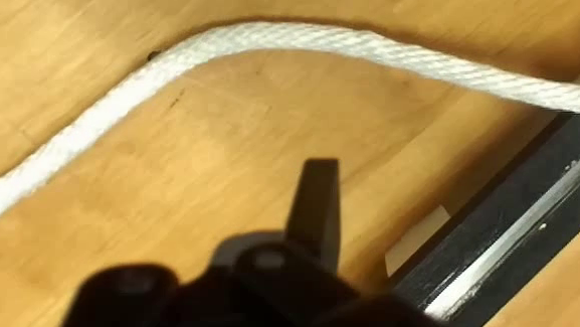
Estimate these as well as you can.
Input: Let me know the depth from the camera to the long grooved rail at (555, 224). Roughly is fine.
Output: approx. 45 cm
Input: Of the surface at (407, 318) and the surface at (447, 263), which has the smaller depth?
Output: the surface at (407, 318)
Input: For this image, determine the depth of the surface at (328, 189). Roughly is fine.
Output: approx. 14 cm
